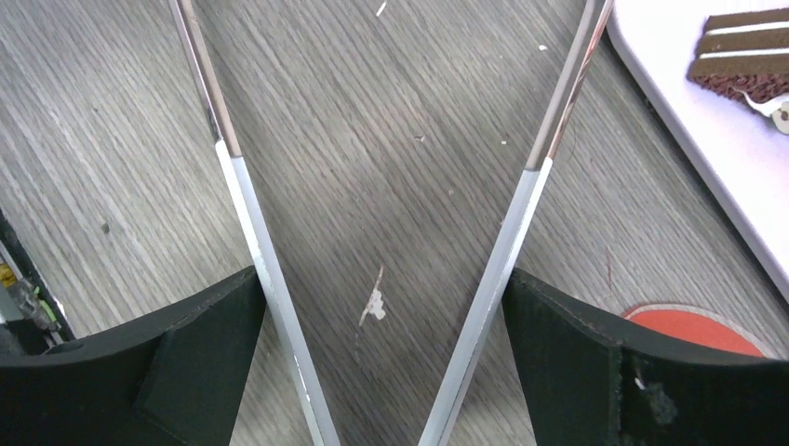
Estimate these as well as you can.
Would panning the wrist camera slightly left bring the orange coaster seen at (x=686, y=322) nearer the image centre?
No.
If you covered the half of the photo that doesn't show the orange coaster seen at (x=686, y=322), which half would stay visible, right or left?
Right.
